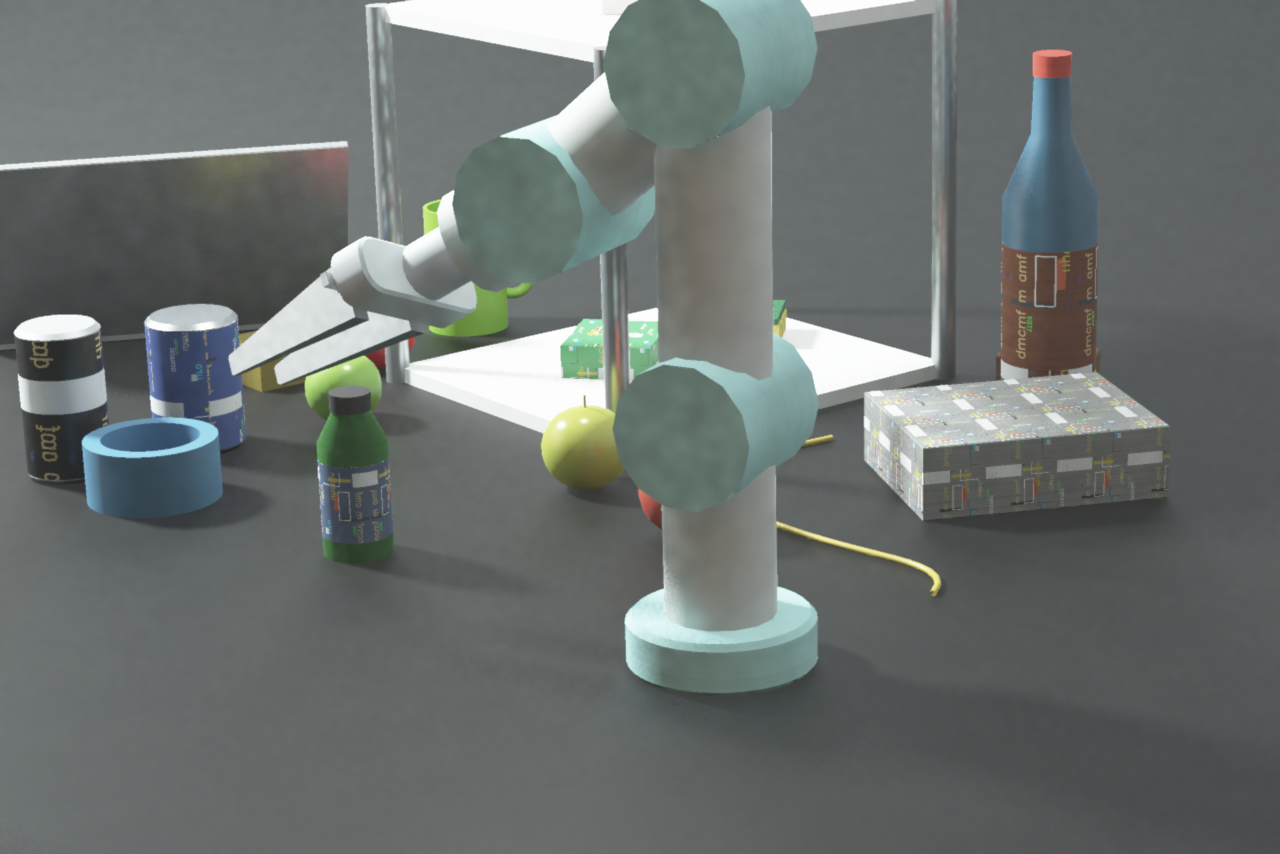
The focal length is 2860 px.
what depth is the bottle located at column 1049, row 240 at 2.24 m.
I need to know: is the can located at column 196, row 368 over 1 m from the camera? Yes.
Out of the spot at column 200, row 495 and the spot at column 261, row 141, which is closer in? The spot at column 200, row 495.
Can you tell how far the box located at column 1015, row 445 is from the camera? 2.09 m.
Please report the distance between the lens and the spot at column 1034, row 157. 2.25 m.
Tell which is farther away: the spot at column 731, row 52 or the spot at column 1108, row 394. The spot at column 1108, row 394.
